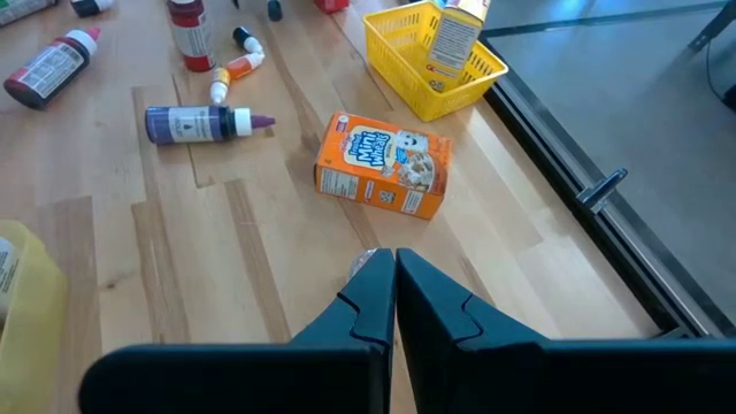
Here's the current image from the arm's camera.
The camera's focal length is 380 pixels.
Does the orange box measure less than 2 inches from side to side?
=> No.
